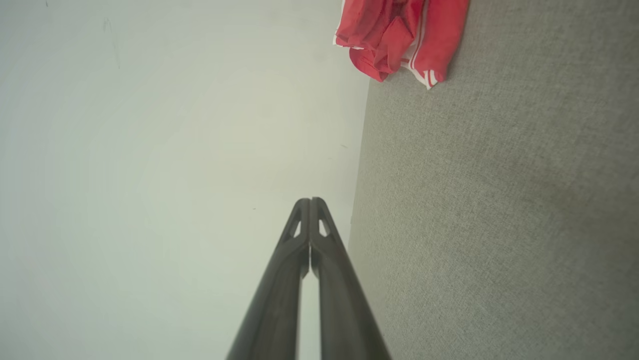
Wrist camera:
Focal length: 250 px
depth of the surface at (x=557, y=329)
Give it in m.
0.124 m
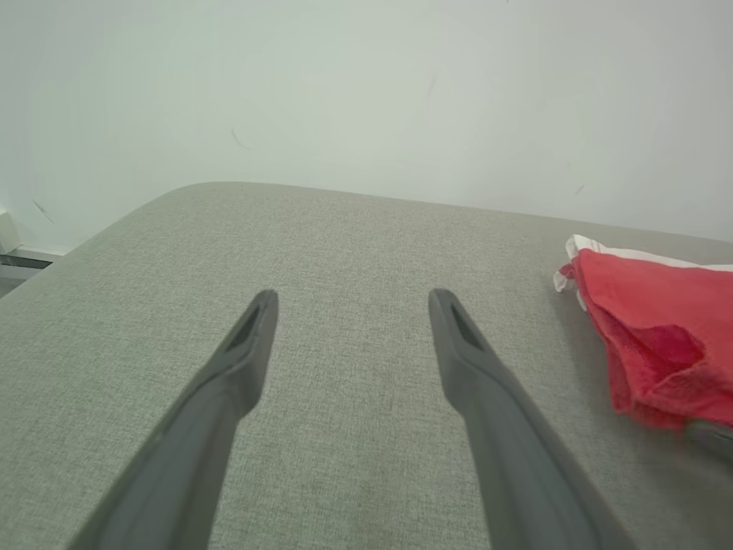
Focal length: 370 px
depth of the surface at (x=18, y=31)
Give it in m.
0.574 m
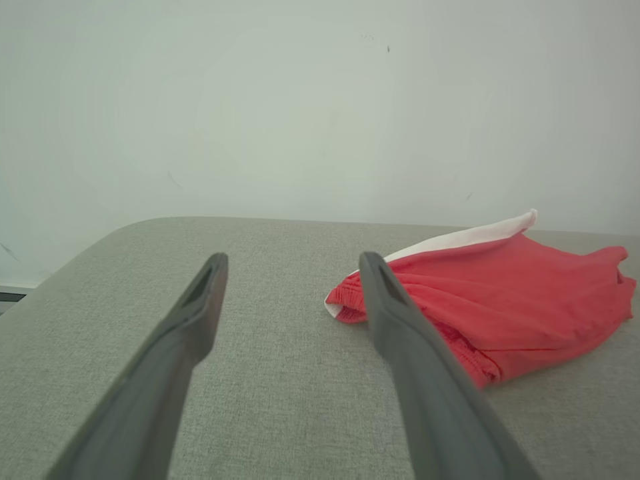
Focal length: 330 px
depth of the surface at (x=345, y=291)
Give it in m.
0.265 m
